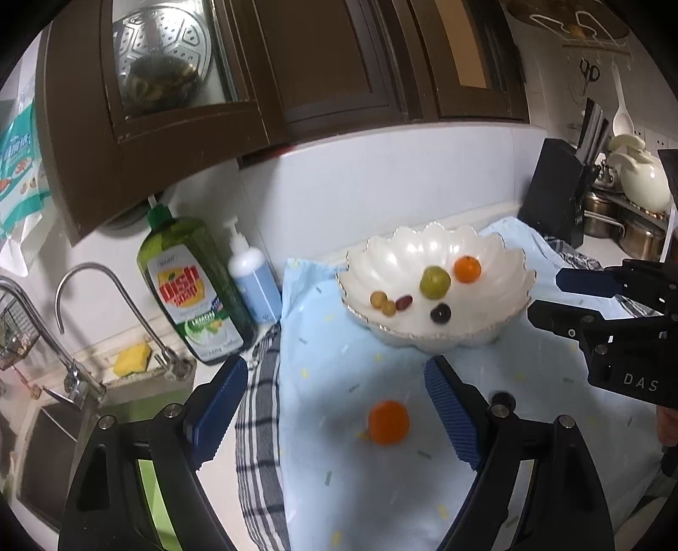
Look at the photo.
Operator: Say whether the spot at (177, 104) is located less than 12 centimeters from the camera that shot this.
Robot: Nope.
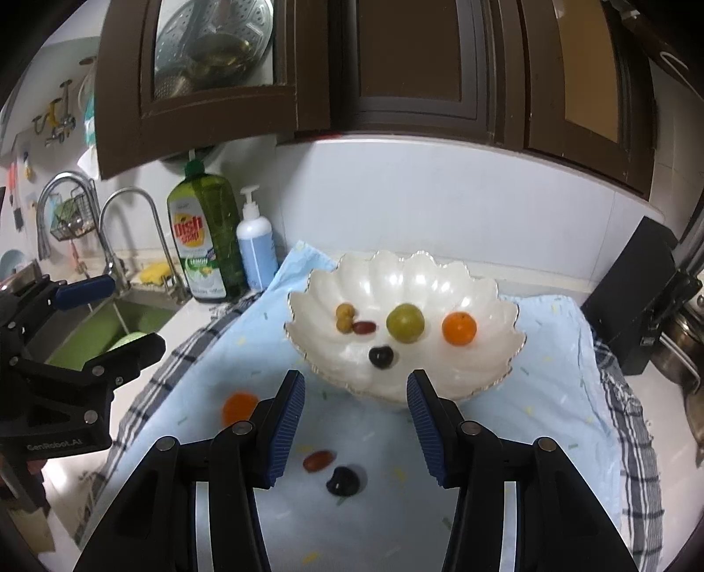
Operator: Say whether the spot at (199, 136) is located less than 48 centimeters from the camera that shot this.
Robot: Yep.
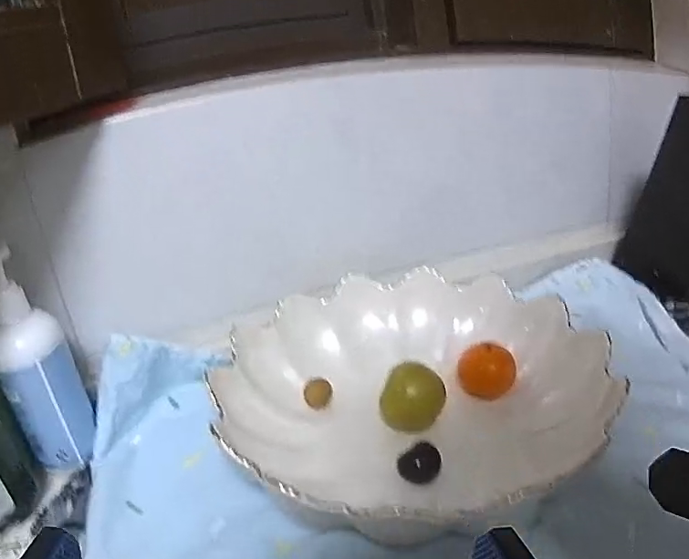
Operator: Say whether the spot at (268, 275) is located less than 70 centimeters from the camera that shot this.
Robot: Yep.
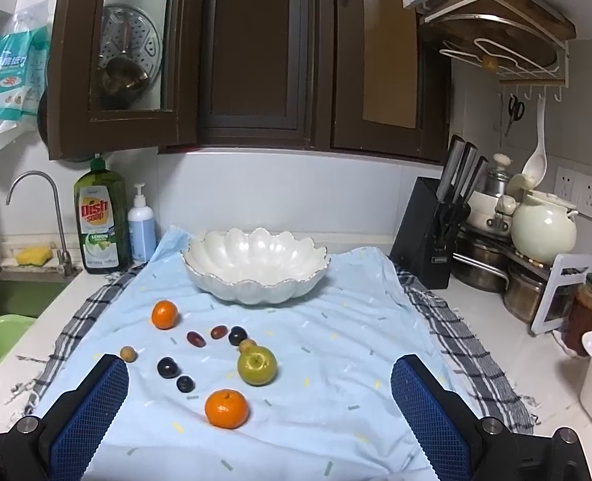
Operator: Say whether the spot at (116, 164) is located less than 80 centimeters from the camera that shot this.
Robot: Yep.
